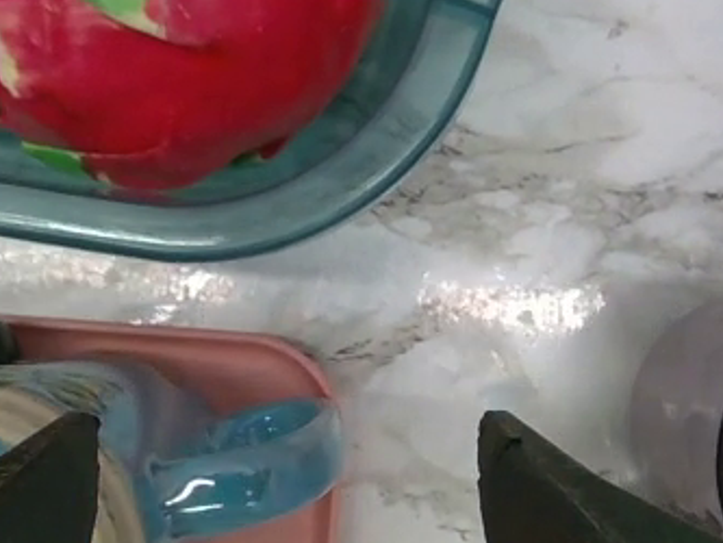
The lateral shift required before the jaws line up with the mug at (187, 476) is 1.0 inches left.
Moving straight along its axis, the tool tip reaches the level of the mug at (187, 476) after 0.8 inches.
